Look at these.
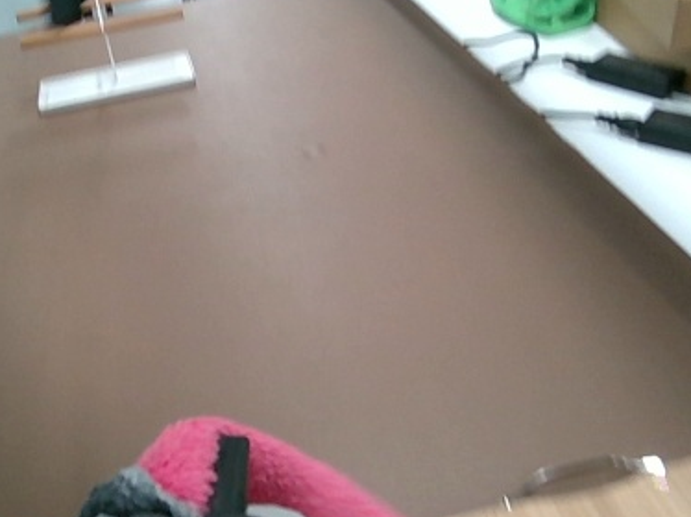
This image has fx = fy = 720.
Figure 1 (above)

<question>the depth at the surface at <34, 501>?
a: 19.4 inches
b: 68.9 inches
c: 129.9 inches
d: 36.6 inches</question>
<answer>a</answer>
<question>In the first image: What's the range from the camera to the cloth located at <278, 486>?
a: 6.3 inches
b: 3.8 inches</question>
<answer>a</answer>
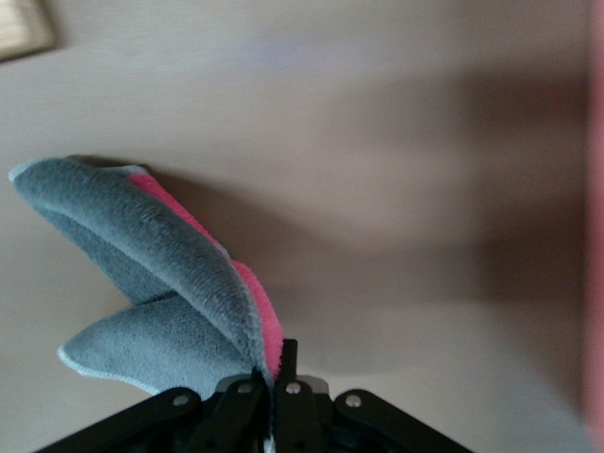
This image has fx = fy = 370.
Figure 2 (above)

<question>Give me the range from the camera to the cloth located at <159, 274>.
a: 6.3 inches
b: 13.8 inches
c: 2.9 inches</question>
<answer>a</answer>
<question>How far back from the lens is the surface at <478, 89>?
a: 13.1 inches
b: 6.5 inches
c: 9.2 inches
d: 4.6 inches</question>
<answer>b</answer>
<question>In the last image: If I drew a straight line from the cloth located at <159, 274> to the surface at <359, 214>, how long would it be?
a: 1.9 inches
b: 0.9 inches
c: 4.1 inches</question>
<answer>c</answer>
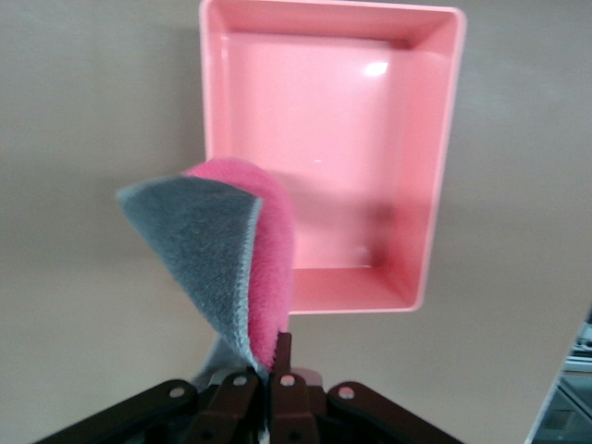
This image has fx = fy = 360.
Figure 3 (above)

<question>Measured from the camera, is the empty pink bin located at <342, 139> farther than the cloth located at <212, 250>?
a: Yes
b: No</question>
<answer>a</answer>
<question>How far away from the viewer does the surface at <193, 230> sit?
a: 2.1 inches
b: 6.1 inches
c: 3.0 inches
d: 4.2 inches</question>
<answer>b</answer>
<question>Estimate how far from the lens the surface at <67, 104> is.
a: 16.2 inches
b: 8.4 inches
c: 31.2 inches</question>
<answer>a</answer>
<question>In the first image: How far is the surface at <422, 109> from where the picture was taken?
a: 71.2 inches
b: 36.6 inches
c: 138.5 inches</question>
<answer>b</answer>
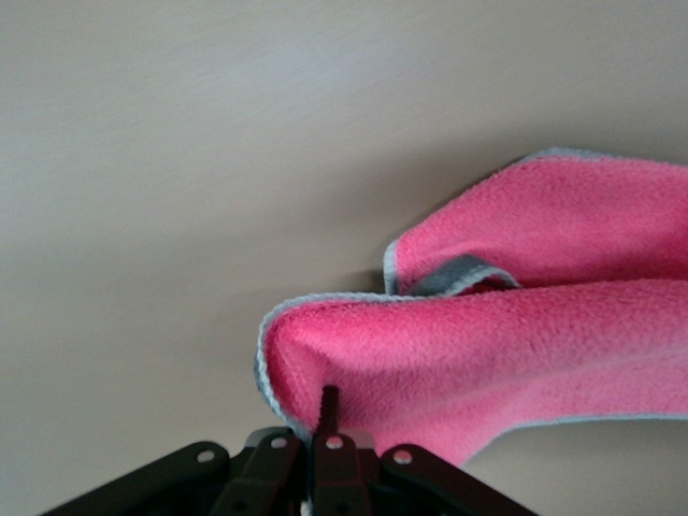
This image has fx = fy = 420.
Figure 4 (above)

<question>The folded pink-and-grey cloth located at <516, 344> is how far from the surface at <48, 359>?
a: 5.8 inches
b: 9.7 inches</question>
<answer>b</answer>
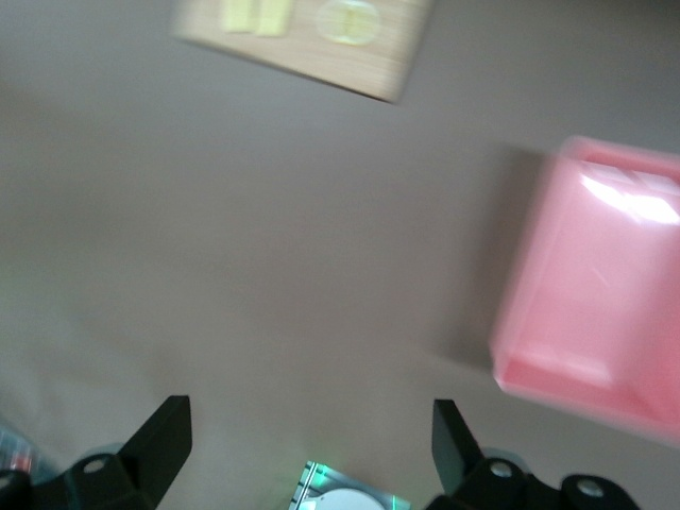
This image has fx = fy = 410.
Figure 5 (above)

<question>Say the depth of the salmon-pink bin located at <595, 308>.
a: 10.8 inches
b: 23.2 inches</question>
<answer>b</answer>
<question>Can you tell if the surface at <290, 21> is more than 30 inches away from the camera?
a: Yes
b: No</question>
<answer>b</answer>
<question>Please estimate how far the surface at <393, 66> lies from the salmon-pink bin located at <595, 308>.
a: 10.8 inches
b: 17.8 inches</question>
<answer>b</answer>
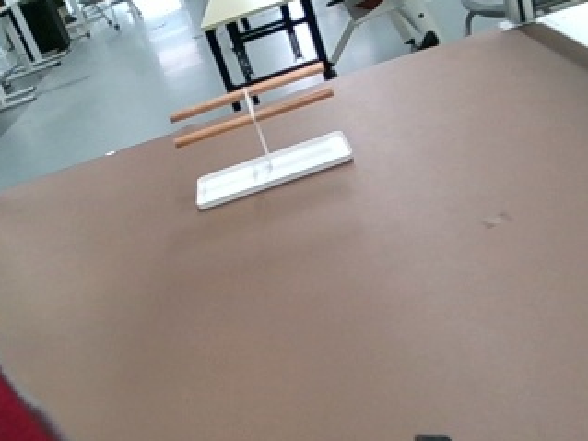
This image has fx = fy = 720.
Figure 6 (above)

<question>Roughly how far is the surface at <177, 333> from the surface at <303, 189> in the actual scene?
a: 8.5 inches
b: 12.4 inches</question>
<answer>b</answer>
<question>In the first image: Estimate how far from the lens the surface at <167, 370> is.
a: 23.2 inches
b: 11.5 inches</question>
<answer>a</answer>
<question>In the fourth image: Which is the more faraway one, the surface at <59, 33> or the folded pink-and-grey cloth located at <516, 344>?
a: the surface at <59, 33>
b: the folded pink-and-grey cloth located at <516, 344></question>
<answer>a</answer>
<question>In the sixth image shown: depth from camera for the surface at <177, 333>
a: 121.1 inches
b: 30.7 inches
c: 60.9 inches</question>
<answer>b</answer>
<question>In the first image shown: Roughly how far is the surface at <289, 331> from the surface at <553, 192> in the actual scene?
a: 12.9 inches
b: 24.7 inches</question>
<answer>a</answer>
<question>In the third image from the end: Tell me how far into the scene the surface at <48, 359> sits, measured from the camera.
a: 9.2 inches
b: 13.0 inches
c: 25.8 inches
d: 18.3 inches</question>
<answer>a</answer>
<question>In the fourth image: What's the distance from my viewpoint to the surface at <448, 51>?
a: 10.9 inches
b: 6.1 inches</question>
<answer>b</answer>
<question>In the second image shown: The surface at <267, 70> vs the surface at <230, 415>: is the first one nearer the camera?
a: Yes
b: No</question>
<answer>b</answer>
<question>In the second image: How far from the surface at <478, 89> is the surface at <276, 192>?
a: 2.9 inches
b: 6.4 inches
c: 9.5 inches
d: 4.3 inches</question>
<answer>d</answer>
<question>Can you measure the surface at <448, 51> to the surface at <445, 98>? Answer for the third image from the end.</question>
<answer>0.7 inches</answer>
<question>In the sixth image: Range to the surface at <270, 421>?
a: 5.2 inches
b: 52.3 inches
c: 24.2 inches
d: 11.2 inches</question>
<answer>c</answer>
